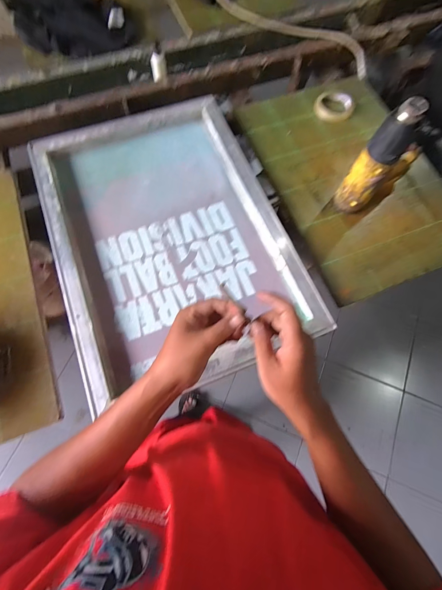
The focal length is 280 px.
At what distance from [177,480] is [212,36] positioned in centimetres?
103.6

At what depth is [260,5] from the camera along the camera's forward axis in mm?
908

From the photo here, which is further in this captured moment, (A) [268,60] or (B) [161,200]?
(A) [268,60]

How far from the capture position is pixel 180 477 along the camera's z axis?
29.5cm

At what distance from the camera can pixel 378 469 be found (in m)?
1.276

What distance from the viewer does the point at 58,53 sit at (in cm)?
80.8

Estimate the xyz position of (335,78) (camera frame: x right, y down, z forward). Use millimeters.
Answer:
(336, -632, 832)

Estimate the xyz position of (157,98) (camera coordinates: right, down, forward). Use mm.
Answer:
(-162, -504, 730)

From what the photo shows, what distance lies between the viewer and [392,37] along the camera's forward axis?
0.836 meters

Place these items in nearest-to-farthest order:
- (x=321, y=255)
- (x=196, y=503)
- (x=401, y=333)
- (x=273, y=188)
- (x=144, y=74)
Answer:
1. (x=196, y=503)
2. (x=321, y=255)
3. (x=273, y=188)
4. (x=144, y=74)
5. (x=401, y=333)

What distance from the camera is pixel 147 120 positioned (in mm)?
721

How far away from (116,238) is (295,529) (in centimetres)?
58.2

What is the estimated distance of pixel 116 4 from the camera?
2.707ft

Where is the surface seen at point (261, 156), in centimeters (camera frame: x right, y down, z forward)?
(10.4, -35.1, 72.1)

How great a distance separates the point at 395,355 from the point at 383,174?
1.223m

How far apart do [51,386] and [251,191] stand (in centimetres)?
56.9

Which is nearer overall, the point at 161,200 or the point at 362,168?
the point at 362,168

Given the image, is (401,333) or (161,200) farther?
(401,333)

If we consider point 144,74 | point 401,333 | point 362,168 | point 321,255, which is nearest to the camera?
point 362,168

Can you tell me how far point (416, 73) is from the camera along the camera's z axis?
35.44 inches

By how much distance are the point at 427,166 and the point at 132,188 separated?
712mm

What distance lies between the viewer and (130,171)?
686 mm

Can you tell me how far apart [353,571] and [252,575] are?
0.361ft
